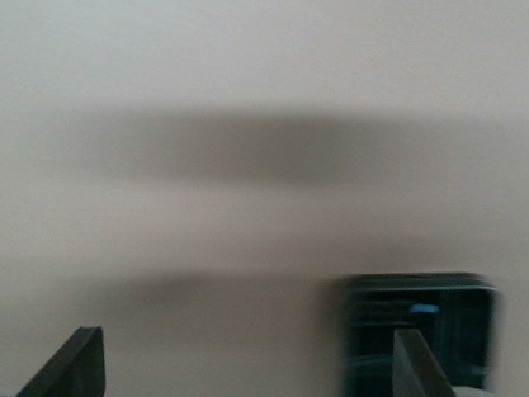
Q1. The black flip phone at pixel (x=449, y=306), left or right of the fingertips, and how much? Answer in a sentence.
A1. Taken left-right from the claw, the black flip phone at pixel (x=449, y=306) is located 8.7 centimeters right.

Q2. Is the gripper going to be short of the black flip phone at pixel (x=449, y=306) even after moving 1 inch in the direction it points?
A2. Yes.

